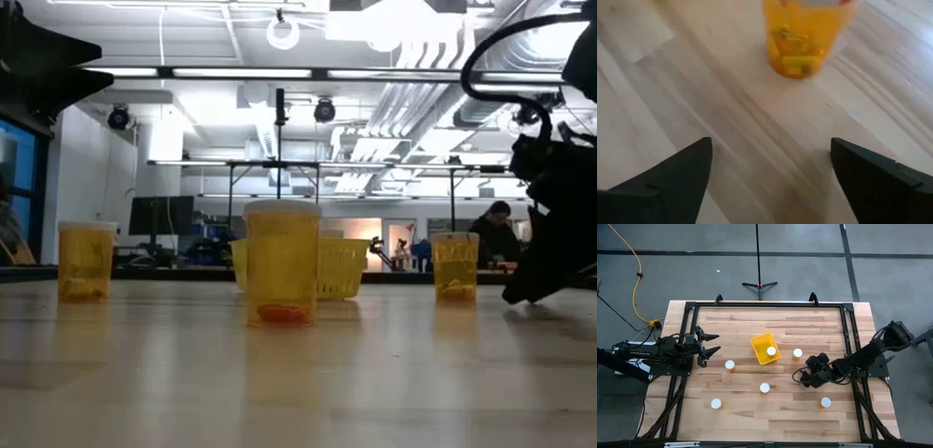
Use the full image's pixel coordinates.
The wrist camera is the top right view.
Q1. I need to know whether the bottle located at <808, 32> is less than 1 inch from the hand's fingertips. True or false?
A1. False

